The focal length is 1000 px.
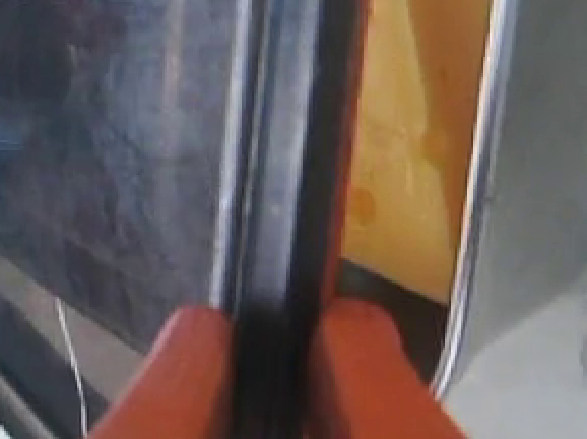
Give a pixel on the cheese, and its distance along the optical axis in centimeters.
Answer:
(419, 94), 17.2 centimeters

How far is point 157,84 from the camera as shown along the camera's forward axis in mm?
146

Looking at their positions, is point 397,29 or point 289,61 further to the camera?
point 397,29

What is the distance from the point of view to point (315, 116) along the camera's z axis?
0.111m

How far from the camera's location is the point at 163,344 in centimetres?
10.5

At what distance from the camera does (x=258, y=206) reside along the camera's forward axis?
11.5cm

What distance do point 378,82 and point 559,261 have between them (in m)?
0.052

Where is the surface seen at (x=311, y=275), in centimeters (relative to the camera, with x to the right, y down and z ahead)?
(0.2, 0.6, 11.5)

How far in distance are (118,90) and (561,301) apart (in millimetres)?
106

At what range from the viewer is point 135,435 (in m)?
0.088

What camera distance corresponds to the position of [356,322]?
0.112 meters

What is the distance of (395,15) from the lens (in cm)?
17.4

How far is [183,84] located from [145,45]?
0.012m

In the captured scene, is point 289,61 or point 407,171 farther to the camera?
point 407,171

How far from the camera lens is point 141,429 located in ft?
0.290

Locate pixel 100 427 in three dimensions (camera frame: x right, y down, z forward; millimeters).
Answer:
(-17, 18, 89)
